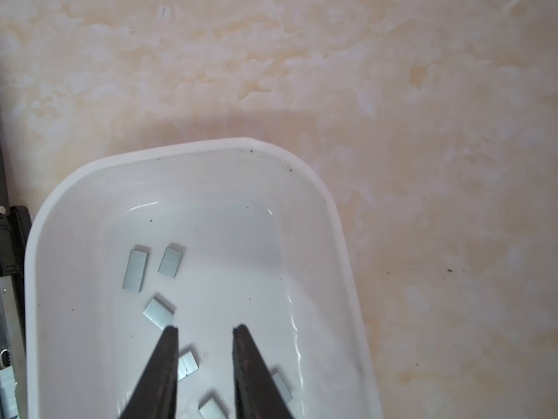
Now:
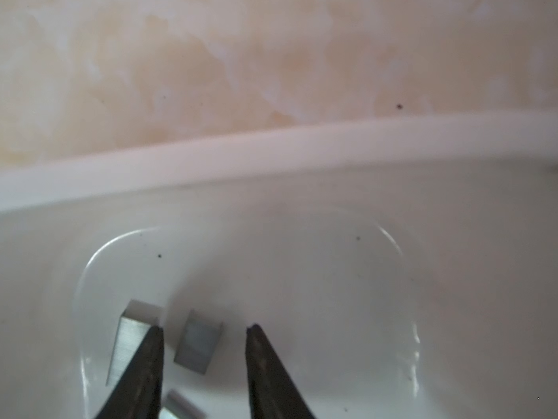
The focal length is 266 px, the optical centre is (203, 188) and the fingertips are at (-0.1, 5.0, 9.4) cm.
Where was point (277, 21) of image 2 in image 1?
[205, 112]
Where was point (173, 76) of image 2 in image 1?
[158, 136]
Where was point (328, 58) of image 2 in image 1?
[228, 128]
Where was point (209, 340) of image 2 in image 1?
[176, 259]
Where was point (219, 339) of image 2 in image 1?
[181, 260]
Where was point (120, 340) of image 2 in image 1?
[131, 262]
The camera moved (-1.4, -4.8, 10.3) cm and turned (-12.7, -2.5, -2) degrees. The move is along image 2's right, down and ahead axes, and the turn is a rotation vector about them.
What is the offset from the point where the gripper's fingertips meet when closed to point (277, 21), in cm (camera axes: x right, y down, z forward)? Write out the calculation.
Same point in image 1: (205, 112)
Lens distortion: small
With the camera's turn undone = (205, 112) rotated by (12.7, 2.5, 2) degrees = (221, 43)
Disparity in x = 221 − 277 = -56 px
Pixels from centre = 221 − 203 = 18 px
Depth = (focal length × move right − pixels from centre × move ahead) ÷ disparity = (266 × (-1.4) − 18 × 10.3) ÷ (-56) = (-372.4 − 185.4) ÷ (-56) = -557.8 ÷ (-56) = 10.0 cm
Right of the camera ≈ 2.8 cm
Down from the camera ≈ -5.9 cm
Offset = (right, down, depth) − fingertips = (2.8, -5.9, 10.0) − (-0.1, 5.0, 9.4) = (2.9, -10.9, 0.6) cm
Would the fingertips close on that exact spot? no
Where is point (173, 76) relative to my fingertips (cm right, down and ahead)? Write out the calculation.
Same point in image 1: (158, 136)
Lens distortion: small
With the camera's turn undone = (158, 136) rotated by (12.7, 2.5, 2) degrees = (170, 70)
Disparity in y = 70 − 76 = -6 px, too small to triangulate
Estimated depth ≈ 10.0 cm
Right of the camera ≈ -1.1 cm
Down from the camera ≈ -3.9 cm
Offset = (right, down, depth) − fingertips = (-1.1, -3.9, 10.0) − (-0.1, 5.0, 9.4) = (-1.0, -8.9, 0.6) cm
Would the fingertips close on that exact spot? no
